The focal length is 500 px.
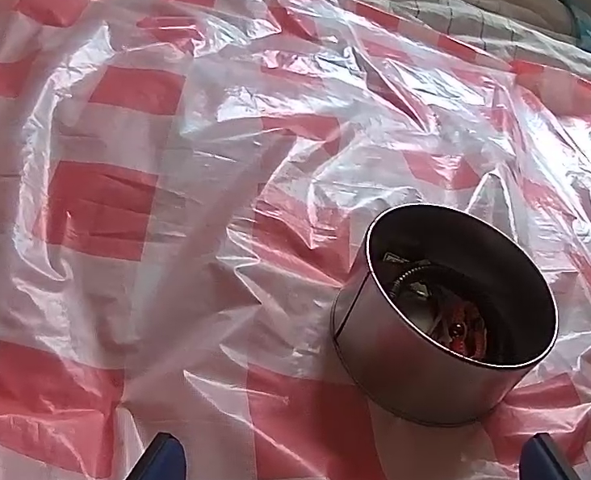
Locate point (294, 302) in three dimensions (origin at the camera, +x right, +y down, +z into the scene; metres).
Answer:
(-0.001, 0.029, 0.231)

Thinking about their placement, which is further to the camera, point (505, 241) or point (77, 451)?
point (505, 241)

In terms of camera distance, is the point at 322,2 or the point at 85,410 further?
the point at 322,2

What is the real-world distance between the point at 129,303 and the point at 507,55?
2.171 ft

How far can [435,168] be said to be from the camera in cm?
36.4

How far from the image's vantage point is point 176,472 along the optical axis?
0.347 feet

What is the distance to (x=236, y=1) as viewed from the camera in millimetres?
489

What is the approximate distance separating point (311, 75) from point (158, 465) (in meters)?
0.377

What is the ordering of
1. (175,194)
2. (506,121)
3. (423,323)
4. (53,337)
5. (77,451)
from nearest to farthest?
(77,451)
(53,337)
(423,323)
(175,194)
(506,121)

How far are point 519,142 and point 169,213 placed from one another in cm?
35.6

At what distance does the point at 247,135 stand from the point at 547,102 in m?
0.476

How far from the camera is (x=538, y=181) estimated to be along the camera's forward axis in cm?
40.4

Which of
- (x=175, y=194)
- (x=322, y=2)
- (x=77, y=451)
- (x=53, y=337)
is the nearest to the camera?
(x=77, y=451)

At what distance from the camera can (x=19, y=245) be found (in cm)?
20.2

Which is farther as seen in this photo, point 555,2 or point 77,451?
point 555,2

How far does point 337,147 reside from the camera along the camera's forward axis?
1.097ft

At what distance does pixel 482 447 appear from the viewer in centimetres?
19.9

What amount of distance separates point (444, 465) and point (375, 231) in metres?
0.109

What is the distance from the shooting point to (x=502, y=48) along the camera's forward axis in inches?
26.29

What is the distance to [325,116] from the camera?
0.363 m

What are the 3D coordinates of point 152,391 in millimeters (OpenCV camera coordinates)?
(-57, 57, 182)

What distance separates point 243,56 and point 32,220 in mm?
249

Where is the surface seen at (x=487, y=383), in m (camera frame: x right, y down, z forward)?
(0.078, 0.057, 0.185)
